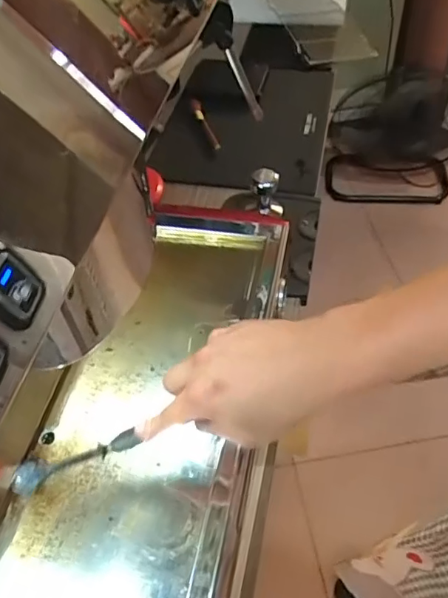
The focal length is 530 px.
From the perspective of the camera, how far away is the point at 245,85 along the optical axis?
55.2cm

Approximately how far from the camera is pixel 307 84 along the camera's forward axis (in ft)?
3.62

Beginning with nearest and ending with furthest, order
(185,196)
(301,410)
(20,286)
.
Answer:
(20,286)
(301,410)
(185,196)

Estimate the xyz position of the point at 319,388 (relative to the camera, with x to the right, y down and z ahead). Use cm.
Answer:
(6.1, 5.7, 34.1)

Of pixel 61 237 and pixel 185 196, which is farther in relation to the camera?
pixel 61 237

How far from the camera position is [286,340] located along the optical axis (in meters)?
0.35

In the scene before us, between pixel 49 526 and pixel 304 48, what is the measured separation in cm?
108.9

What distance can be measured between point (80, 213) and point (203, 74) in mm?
893

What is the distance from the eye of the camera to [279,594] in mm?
1222

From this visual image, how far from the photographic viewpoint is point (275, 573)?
4.052ft

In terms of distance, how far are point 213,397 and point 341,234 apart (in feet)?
5.41

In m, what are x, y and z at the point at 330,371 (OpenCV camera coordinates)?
(0.067, 0.045, 0.339)

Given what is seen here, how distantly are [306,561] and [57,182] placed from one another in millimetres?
1245

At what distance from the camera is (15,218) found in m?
1.62

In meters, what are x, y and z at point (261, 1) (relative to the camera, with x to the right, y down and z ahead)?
(0.094, -0.746, 1.319)

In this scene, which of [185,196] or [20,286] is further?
[185,196]

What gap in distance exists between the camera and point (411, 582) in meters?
0.59

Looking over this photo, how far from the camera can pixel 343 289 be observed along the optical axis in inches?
75.08

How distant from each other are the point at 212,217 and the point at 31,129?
1.10 meters

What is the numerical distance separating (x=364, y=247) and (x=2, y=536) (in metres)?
1.68

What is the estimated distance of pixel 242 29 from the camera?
1325mm

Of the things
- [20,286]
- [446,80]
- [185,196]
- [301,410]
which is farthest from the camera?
[446,80]

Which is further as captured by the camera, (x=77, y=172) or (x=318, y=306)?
(x=318, y=306)
